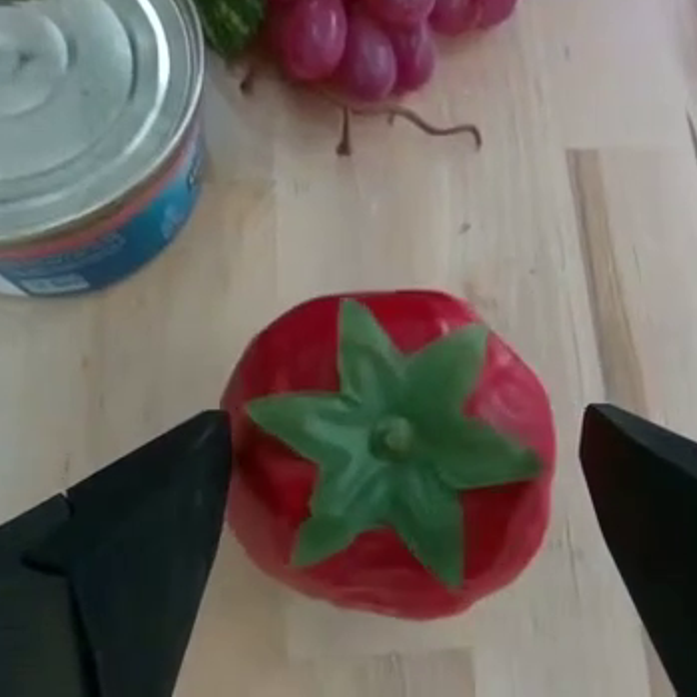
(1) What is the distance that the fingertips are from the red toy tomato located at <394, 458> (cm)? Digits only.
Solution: 0.7
